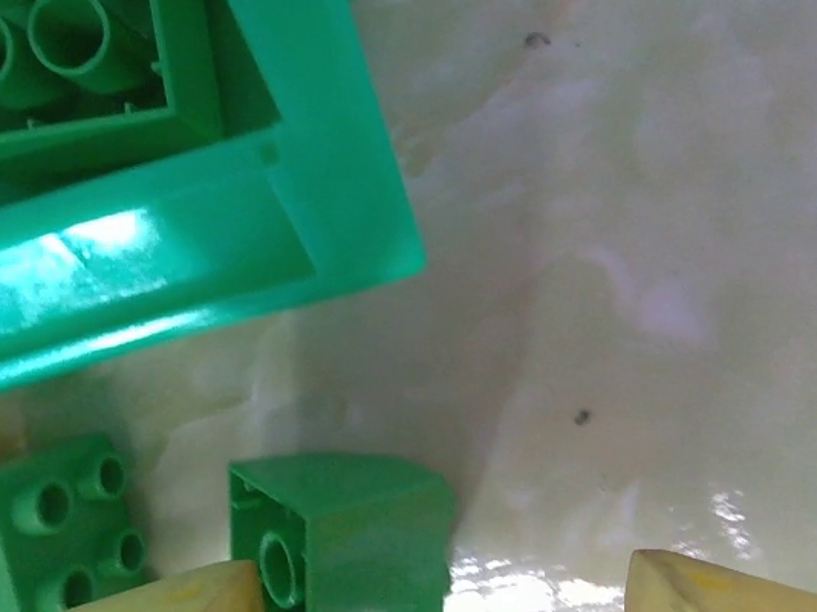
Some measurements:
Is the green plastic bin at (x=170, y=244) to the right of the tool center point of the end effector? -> no
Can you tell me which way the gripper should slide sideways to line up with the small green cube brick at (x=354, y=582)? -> left
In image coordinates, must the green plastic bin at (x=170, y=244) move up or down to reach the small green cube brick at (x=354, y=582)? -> down
